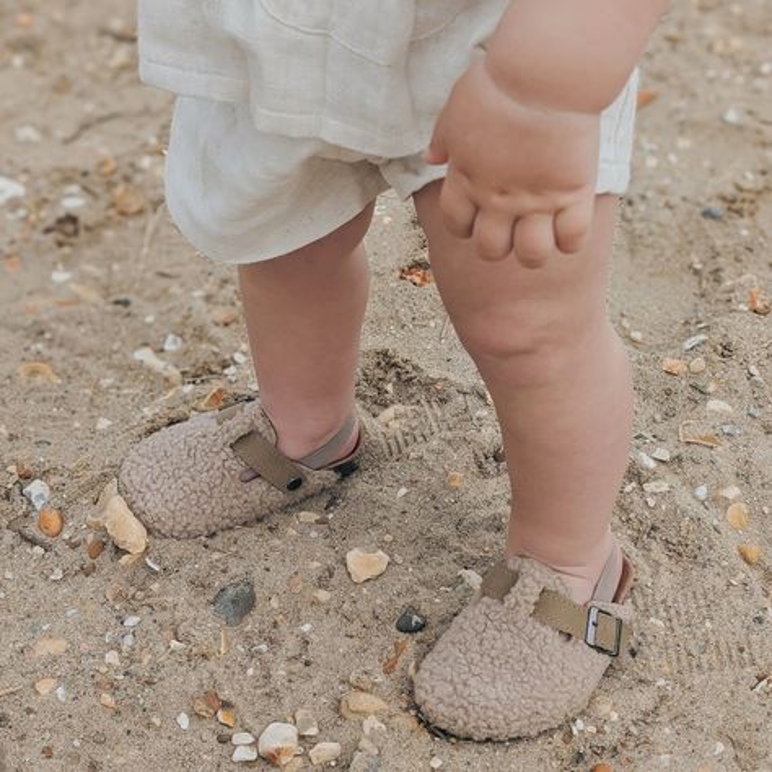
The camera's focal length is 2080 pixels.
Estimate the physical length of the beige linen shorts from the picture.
229 mm.
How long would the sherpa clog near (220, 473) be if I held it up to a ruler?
138 mm.
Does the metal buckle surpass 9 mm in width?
Yes.
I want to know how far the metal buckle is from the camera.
1097 mm.
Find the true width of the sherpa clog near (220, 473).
65 mm.
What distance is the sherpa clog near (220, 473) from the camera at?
1188 mm.
